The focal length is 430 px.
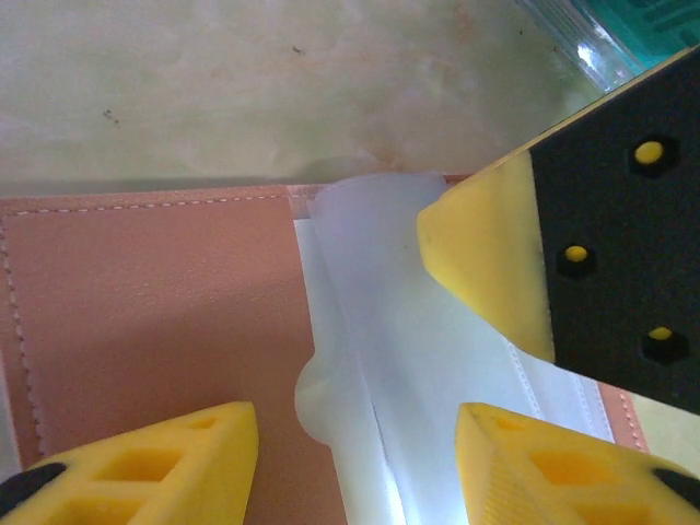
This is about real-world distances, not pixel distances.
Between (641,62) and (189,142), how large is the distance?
6.78 inches

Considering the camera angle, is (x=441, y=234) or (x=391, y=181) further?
(x=391, y=181)

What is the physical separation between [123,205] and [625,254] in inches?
3.81

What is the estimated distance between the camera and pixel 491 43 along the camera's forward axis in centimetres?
15.3

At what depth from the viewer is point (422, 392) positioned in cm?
11.8

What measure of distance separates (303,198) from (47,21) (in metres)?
0.070

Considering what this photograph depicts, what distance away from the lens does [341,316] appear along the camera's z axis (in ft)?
0.368

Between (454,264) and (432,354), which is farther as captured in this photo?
(432,354)

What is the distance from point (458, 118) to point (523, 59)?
4.3cm

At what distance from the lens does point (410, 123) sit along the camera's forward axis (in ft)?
0.434

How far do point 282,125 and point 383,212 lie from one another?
0.036 meters

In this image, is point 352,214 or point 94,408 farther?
point 352,214

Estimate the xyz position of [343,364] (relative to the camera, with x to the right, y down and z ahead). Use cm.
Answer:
(-0.2, 2.6, 11.1)

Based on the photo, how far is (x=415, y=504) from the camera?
0.112m

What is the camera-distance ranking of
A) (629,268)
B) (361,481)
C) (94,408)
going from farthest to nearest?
(361,481) > (94,408) > (629,268)

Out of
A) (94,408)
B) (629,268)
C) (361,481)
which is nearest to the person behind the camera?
(629,268)

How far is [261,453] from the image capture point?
3.83 inches

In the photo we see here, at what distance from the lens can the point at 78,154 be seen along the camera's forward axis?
0.311 ft

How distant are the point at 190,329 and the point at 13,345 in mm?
33

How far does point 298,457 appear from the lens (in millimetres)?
101

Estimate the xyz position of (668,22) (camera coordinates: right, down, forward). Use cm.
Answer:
(11.1, -8.3, 14.8)

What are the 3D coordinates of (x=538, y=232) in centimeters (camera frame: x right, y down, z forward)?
(2.9, -0.5, 6.6)

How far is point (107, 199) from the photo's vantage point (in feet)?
0.309
